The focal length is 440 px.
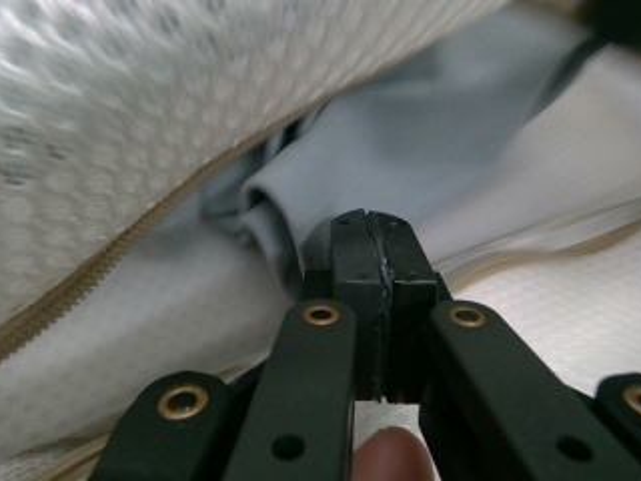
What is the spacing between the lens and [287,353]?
6.4cm

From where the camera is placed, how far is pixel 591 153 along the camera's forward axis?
0.550 feet

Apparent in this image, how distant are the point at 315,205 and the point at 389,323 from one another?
3.7 centimetres

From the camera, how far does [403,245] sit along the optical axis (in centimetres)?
9.1

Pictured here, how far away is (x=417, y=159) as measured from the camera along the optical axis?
0.13 meters

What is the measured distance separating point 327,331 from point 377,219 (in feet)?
0.14

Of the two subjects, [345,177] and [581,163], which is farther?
[581,163]

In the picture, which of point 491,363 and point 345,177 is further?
point 345,177

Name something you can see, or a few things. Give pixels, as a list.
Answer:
- tan zipper [49, 311]
- lifted mesh [49, 121]

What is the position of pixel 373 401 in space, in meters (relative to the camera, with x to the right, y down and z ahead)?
(0.011, 0.034, 0.091)

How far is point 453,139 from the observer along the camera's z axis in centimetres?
13.8

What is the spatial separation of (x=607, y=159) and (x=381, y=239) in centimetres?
12.6

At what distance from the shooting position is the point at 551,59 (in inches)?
5.61

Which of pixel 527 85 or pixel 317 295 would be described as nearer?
pixel 317 295

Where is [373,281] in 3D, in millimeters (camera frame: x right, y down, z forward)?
(10, 8, 80)

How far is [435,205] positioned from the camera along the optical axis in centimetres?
13.3

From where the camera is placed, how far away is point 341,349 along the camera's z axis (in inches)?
2.51

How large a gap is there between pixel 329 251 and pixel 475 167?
73 mm
